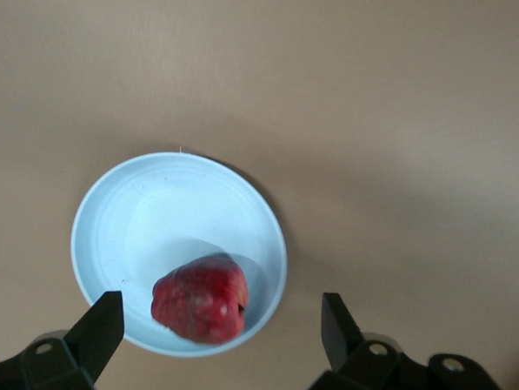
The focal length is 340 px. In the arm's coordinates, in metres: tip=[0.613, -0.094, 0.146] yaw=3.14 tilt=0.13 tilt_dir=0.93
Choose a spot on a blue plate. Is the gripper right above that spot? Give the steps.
Blue plate: at (163, 211)
Where the gripper would land: (244, 223)
Offset right in the image ≈ -0.076 m
Offset up in the image ≈ 0.011 m
Image right, in the arm's axes = (cos(yaw), sin(yaw)) = (cos(3.14), sin(3.14)) = (-1.000, 0.002)
Image up, in the arm's axes = (-sin(yaw), cos(yaw)) = (-0.002, -1.000)
Move = offset right × image right + offset up × image up = -0.076 × (-1.000, 0.002) + 0.011 × (-0.002, -1.000) = (0.076, -0.011) m
New position = tip + move = (0.613, -0.094) + (0.076, -0.011) = (0.689, -0.105) m
Distance to move = √(0.076² + (-0.011)²) = 0.077 m
Lined up (within 0.02 m)? 0.077 ≥ 0.02, so no
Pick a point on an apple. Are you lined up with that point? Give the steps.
Apple: at (201, 299)
Where the gripper would land: (244, 223)
Offset right in the image ≈ -0.031 m
Offset up in the image ≈ -0.046 m
Image right, in the arm's axes = (cos(yaw), sin(yaw)) = (cos(3.14), sin(3.14)) = (-1.000, 0.002)
Image up, in the arm's axes = (-sin(yaw), cos(yaw)) = (-0.002, -1.000)
Move = offset right × image right + offset up × image up = -0.031 × (-1.000, 0.002) + (-0.046) × (-0.002, -1.000) = (0.031, 0.046) m
New position = tip + move = (0.613, -0.094) + (0.031, 0.046) = (0.644, -0.048) m
Distance to move = √(0.031² + 0.046²) = 0.055 m
Lined up (within 0.02 m)? 0.055 ≥ 0.02, so no
